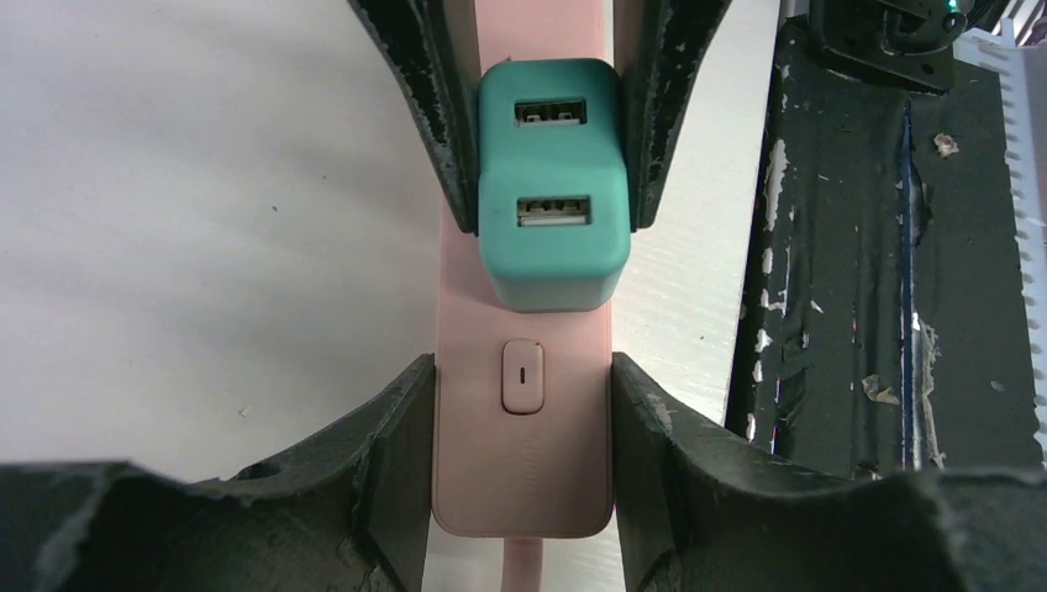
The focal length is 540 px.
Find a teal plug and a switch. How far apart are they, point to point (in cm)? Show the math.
Teal plug: pixel (554, 179), depth ≈ 8.8 cm
Switch: pixel (521, 354), depth ≈ 13.2 cm
Difference across the image ≈ 3.4 cm
Depth difference = 13.2 − 8.8 = 4.4 cm
Total distance = √(difference across the image² + depth difference²) = √(3.4² + 4.4²) = 5.6 cm
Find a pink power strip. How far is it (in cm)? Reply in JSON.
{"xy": [521, 465], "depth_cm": 12.2}
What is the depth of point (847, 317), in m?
0.205
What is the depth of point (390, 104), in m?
0.208
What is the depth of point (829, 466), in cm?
18.4
